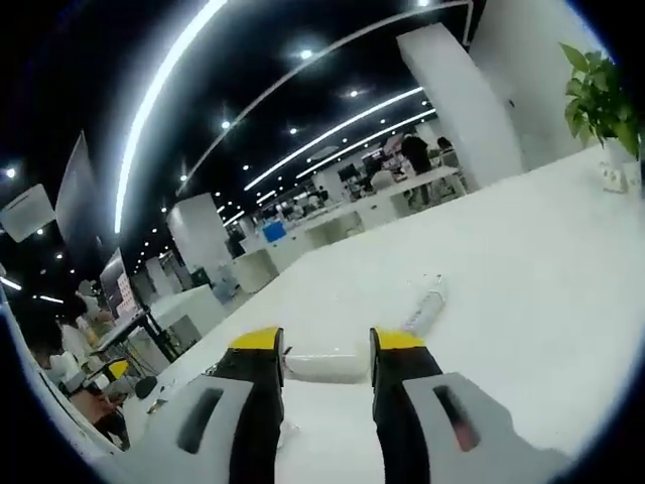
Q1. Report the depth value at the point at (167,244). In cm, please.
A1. 442.3

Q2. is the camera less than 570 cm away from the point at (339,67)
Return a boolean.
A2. true

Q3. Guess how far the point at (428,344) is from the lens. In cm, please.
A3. 23.7

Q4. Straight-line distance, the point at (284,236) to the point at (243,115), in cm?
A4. 193.3

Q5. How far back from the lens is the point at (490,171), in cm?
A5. 177.3

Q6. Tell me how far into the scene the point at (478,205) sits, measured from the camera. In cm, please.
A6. 61.4

